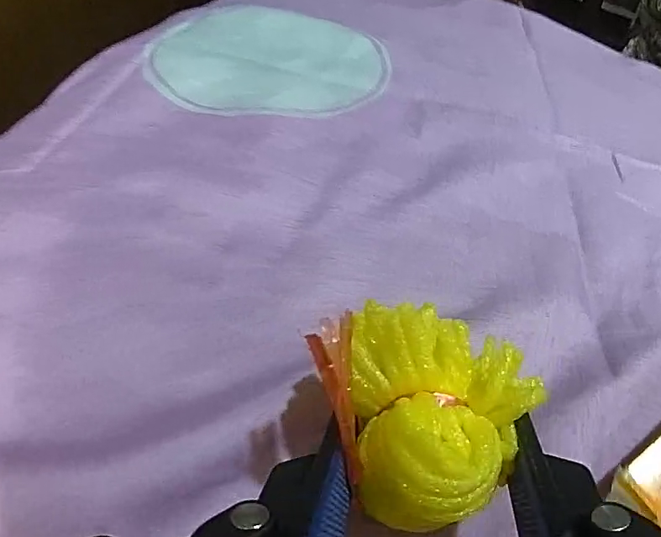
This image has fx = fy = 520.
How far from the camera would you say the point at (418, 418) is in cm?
9.4 centimetres.
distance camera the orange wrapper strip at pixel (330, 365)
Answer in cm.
10.9 centimetres.
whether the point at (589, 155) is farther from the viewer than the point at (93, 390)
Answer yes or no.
Yes.
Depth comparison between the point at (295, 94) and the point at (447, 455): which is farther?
The point at (295, 94).
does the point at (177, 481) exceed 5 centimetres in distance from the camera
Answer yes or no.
Yes.
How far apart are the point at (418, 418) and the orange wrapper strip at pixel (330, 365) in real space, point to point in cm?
2.4 centimetres.
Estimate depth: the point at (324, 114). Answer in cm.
26.2 centimetres.
